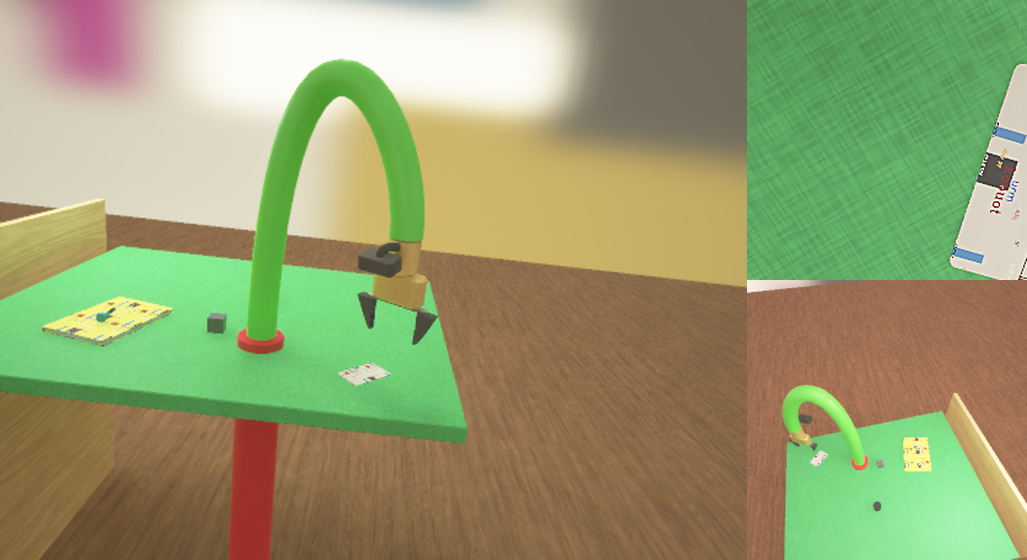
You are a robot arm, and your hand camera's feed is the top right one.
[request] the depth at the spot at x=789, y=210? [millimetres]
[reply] It's roughly 237 mm from the lens.
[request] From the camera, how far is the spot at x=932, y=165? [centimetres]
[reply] It's roughly 22.9 cm from the lens.
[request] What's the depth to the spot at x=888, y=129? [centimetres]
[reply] I'd say 22.6 cm.
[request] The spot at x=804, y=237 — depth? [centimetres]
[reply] Roughly 24.0 cm from the viewpoint.
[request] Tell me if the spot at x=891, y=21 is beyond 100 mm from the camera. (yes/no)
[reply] yes
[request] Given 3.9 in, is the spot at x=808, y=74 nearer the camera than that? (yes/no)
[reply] no
